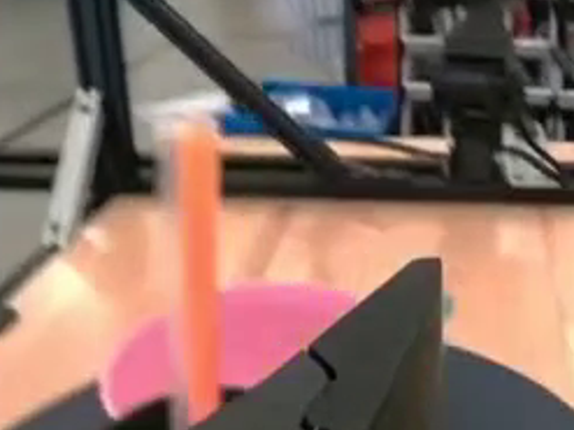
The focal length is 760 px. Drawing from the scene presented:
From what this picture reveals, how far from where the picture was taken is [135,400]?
0.413 metres

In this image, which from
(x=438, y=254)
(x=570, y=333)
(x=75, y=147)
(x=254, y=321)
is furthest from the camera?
(x=75, y=147)

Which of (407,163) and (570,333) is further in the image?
(407,163)

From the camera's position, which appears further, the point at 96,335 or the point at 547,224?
the point at 547,224

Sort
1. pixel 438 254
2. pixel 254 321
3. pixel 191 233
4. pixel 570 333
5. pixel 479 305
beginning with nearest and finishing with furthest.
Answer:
1. pixel 191 233
2. pixel 254 321
3. pixel 570 333
4. pixel 479 305
5. pixel 438 254

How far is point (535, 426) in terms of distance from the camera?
1.444ft

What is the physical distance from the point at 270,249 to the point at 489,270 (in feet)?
0.632

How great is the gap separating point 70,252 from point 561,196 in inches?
18.05

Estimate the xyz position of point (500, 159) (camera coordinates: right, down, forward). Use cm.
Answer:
(22.3, -5.7, 75.5)

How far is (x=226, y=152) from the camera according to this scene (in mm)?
862

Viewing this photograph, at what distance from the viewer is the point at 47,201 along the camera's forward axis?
2.594 ft

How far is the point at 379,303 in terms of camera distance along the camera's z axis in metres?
0.086

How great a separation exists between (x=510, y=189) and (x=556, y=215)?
5.6 cm

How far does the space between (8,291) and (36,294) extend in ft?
0.078

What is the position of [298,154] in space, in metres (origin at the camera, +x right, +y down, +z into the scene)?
(0.015, -0.062, 0.775)

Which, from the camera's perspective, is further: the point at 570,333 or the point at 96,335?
the point at 96,335

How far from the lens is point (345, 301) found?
0.459 m

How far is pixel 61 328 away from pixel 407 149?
436 millimetres

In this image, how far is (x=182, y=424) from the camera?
193 millimetres

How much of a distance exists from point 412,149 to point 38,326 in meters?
0.446

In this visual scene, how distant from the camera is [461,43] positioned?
0.672 m

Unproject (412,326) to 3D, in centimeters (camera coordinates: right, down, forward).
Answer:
(1.3, 1.2, 7.9)

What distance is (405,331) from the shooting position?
0.256 ft
